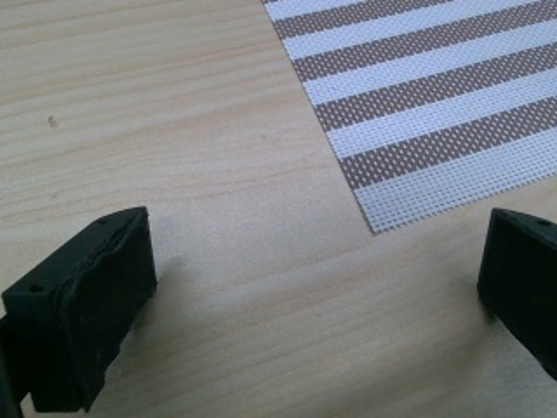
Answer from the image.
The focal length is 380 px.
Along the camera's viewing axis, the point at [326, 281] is 10 centimetres out.
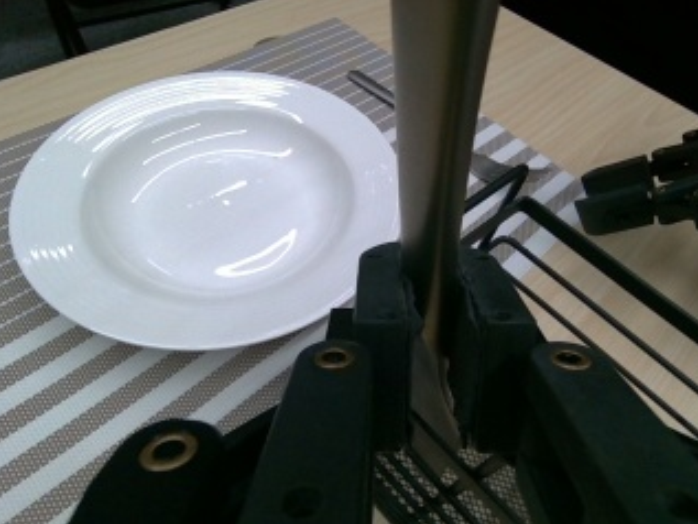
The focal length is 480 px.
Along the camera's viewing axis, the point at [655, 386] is 25 centimetres out.
